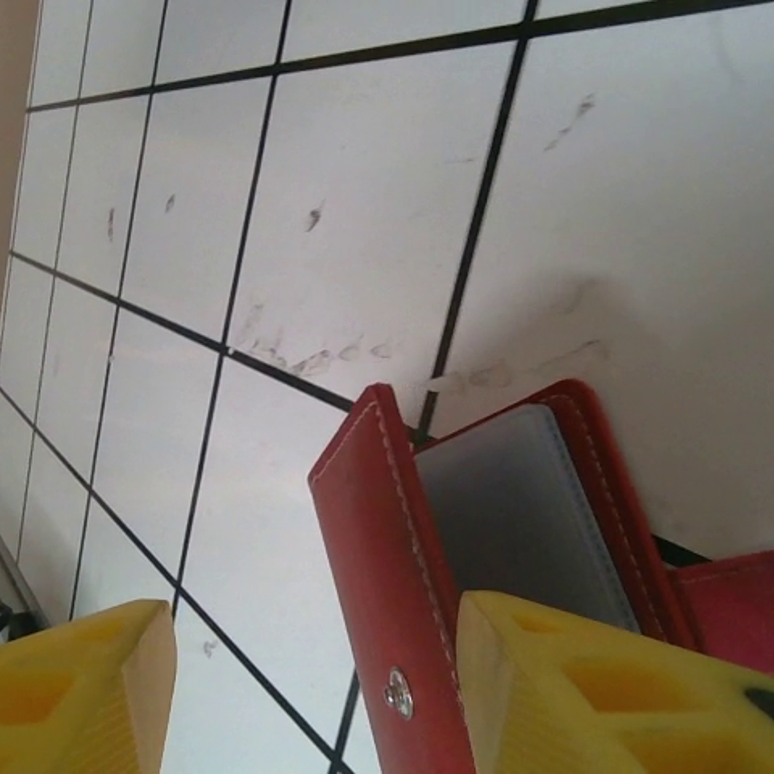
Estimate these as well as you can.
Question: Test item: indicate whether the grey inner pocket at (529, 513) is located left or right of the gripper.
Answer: right

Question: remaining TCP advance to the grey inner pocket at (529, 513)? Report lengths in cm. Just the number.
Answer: 3.9

